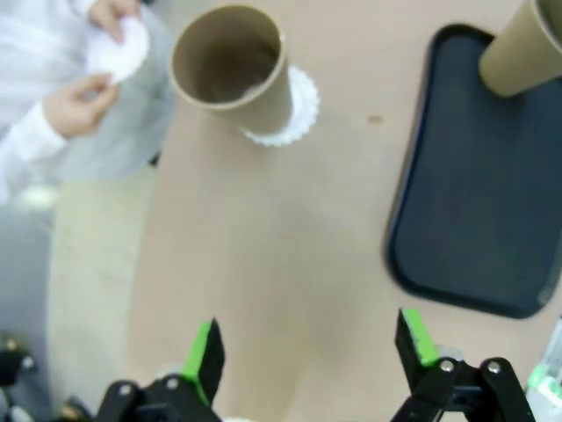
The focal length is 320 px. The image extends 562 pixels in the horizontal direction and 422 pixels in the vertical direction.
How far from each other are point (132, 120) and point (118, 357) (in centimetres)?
133.6

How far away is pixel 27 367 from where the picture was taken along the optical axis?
1.35m

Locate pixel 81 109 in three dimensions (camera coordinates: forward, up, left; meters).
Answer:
(0.301, 0.120, 0.226)

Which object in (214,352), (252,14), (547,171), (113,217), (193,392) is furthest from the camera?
(113,217)

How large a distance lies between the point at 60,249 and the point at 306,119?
1.56 meters

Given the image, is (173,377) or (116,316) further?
(116,316)

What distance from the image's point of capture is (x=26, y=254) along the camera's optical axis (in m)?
1.38

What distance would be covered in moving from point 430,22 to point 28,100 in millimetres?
521

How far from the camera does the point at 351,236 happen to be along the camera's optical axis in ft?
1.16

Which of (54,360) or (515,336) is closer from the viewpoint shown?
(515,336)

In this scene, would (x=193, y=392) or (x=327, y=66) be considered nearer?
(x=193, y=392)

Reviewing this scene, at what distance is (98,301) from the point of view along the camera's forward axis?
4.406 feet

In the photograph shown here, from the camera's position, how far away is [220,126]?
0.36 meters

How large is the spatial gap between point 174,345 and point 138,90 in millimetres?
396

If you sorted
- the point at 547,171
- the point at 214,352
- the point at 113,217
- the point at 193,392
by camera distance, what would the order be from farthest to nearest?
the point at 113,217, the point at 547,171, the point at 214,352, the point at 193,392

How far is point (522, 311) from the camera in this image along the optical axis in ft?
1.05

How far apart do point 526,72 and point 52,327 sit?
6.812ft

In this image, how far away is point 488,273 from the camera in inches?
13.01

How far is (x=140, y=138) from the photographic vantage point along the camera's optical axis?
0.54 metres

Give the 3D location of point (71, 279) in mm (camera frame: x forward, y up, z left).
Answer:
(1363, -317, 1056)

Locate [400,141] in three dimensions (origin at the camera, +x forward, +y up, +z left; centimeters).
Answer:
(33.9, 8.4, -13.5)

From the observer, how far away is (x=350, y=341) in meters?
0.36

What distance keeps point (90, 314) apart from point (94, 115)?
141.7cm
